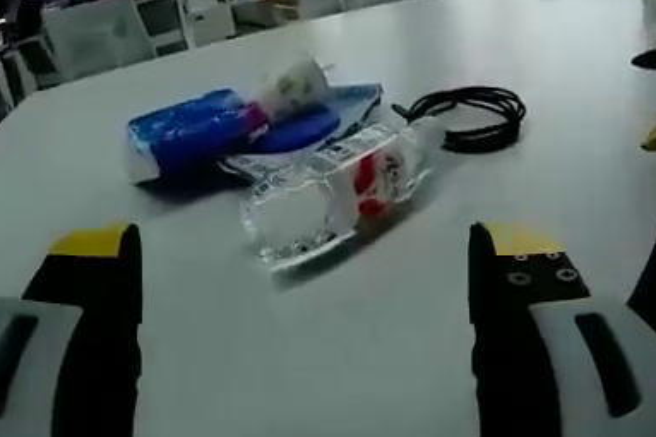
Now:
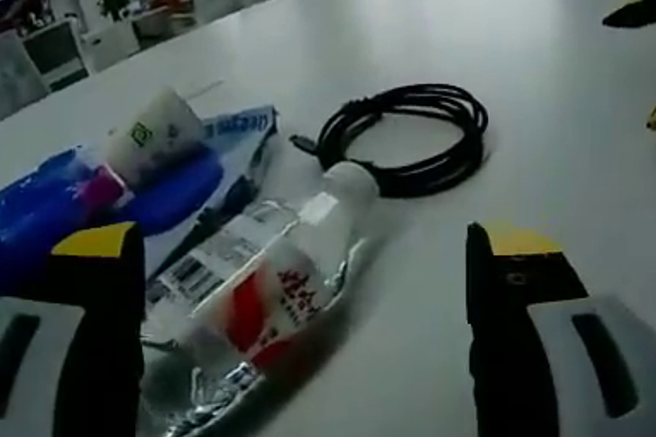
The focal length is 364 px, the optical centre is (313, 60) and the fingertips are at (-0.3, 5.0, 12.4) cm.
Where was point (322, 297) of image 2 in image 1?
[402, 185]
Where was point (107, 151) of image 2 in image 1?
[256, 93]
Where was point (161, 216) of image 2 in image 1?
[295, 141]
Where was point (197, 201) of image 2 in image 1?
[322, 134]
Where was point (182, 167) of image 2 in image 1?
[307, 116]
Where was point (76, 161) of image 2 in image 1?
[232, 96]
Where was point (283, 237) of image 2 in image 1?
[390, 141]
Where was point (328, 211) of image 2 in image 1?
[415, 139]
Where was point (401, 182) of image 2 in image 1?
[458, 142]
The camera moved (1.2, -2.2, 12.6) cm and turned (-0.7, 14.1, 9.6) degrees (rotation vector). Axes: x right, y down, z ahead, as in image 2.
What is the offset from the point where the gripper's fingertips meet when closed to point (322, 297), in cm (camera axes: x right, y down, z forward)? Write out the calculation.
In image 1: (402, 185)
Lens distortion: too large to triangulate
Estimated depth ≈ 13.1 cm
Right of the camera ≈ 0.4 cm
Down from the camera ≈ 10.0 cm
From the fingertips = (right, down, depth) - fingertips = (0.4, 10.0, 13.1) - (-0.3, 5.0, 12.4) = (0.7, 5.0, 0.7) cm
Is that point where the fingertips would close? no
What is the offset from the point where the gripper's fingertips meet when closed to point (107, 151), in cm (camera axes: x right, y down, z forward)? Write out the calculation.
In image 1: (256, 93)
Lens distortion: too large to triangulate
Estimated depth ≈ 25.1 cm
Right of the camera ≈ -16.5 cm
Down from the camera ≈ 7.3 cm
From the fingertips = (right, down, depth) - fingertips = (-16.5, 7.3, 25.1) - (-0.3, 5.0, 12.4) = (-16.2, 2.3, 12.7) cm
Is that point where the fingertips would close? no
